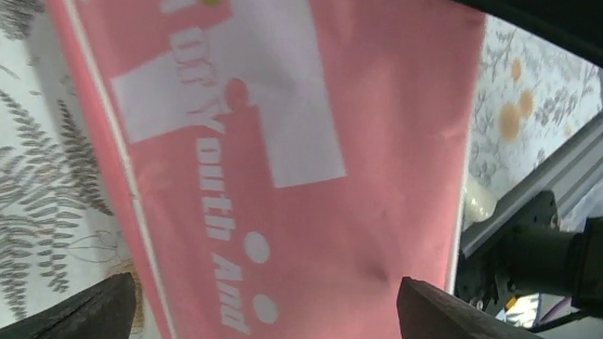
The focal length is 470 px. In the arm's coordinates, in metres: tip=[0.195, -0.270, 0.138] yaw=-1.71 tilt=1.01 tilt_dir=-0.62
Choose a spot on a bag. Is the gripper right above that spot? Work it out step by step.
Bag: pixel (275, 81)
Spot straight below the gripper: (203, 278)
Error right in the picture ≈ -0.001 m
Error up in the picture ≈ 0.065 m
Picture right, in the arm's axes = (cos(yaw), sin(yaw)) = (cos(-1.71), sin(-1.71)) = (-0.139, -0.990)
Picture up, in the arm's axes = (-sin(yaw), cos(yaw)) = (0.990, -0.139)
Move = error right · picture right + error up · picture up = -0.001 · (-0.139, -0.990) + 0.065 · (0.990, -0.139) = (0.064, -0.008) m
New position = tip + move = (0.195, -0.270) + (0.064, -0.008) = (0.259, -0.278) m
Length of the move = √(0.064² + (-0.008)²) = 0.064 m
Lined up (within 0.02 m)? 0.064 ≥ 0.02, so no
